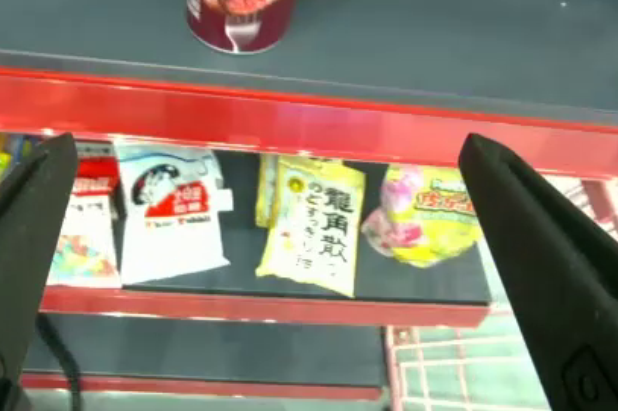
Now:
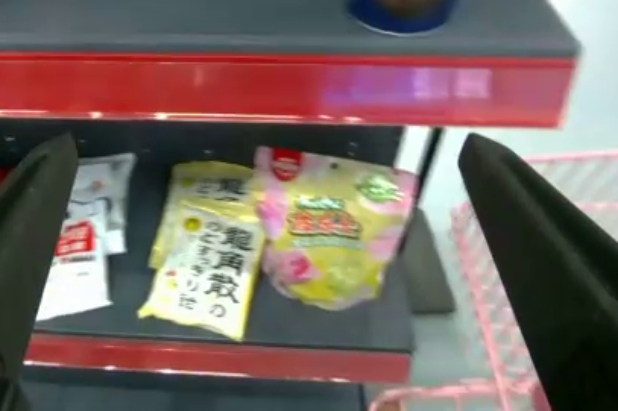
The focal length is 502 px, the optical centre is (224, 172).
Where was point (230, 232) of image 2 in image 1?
[329, 193]
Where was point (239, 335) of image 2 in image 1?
[350, 292]
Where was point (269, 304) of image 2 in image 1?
[369, 262]
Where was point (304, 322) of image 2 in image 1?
[401, 278]
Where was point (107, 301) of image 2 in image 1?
[225, 260]
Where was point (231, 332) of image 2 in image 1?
[344, 290]
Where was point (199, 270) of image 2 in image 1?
[311, 232]
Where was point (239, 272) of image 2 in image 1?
[345, 233]
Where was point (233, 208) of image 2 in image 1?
[327, 168]
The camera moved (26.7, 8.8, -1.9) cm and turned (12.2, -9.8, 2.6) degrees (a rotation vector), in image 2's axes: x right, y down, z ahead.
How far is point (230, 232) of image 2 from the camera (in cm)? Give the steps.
Match in image 1: (329, 193)
Lens distortion: small
Corrected for the turn = (329, 193) rotated by (-12.2, 9.8, -2.6) degrees = (432, 300)
Parallax in x = 432 - 230 = 202 px
Pixels from centre = 432 - 224 = 208 px
Depth = (focal length * move right - pixels from centre * move ahead) / parallax = (502 * 26.7 - 208 * (-1.9)) / 202 = (13403.4 - (-395.2)) / 202 = 13798.6 / 202 = 68.3 cm
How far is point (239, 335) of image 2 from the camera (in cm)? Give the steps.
Match in image 1: (350, 292)
Lens distortion: small
Corrected for the turn = (350, 292) rotated by (-12.2, 9.8, -2.6) degrees = (470, 416)
Parallax in x = 470 - 239 = 231 px
Pixels from centre = 470 - 224 = 246 px
Depth = (focal length * move right - pixels from centre * move ahead) / parallax = (502 * 26.7 - 246 * (-1.9)) / 231 = (13403.4 - (-467.4)) / 231 = 13870.8 / 231 = 60.0 cm
